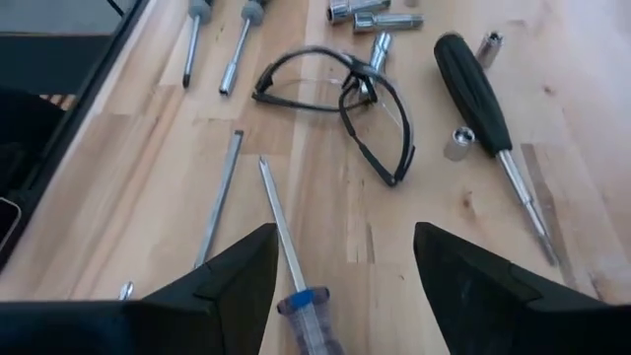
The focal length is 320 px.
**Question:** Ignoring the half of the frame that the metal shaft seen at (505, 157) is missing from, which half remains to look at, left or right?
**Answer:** Right.

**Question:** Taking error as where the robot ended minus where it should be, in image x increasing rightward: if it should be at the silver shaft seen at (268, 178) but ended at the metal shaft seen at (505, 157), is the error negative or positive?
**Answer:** Positive.

